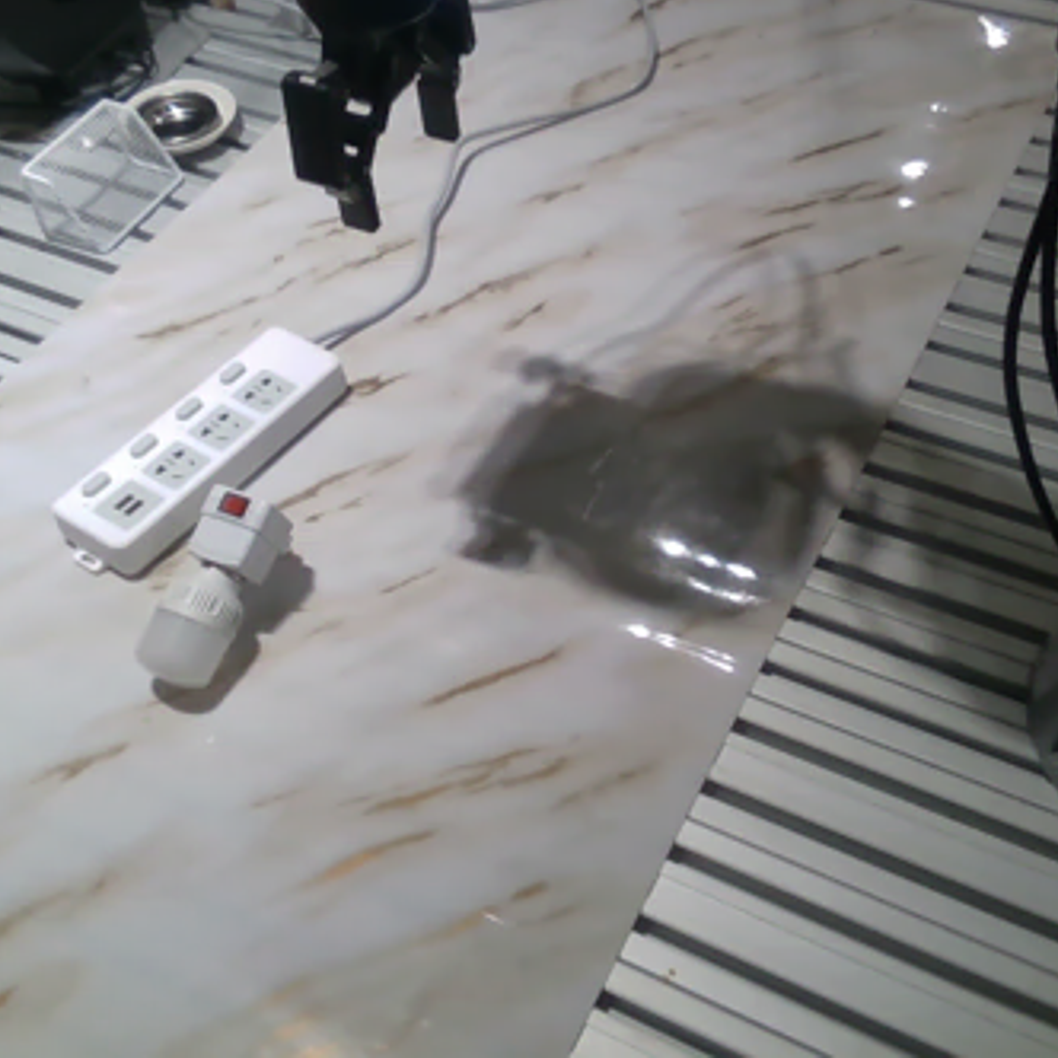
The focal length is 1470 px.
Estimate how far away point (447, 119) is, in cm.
85.5
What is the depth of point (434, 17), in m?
0.83
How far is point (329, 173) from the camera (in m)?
0.76
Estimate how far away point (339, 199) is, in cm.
79.5
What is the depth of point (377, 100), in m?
0.76
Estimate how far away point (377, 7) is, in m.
0.72
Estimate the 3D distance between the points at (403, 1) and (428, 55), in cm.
6.9
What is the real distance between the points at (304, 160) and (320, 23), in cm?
7.0
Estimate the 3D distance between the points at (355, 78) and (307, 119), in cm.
3.2
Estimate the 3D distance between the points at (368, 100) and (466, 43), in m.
0.09
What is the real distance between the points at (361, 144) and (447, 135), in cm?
10.3
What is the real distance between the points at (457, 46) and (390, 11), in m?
0.11
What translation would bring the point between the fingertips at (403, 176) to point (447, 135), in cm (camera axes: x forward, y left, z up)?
2.1, -2.4, 2.9
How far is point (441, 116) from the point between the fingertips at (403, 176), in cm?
4.5
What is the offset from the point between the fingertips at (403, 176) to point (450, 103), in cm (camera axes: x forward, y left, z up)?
0.2, -2.7, 4.3
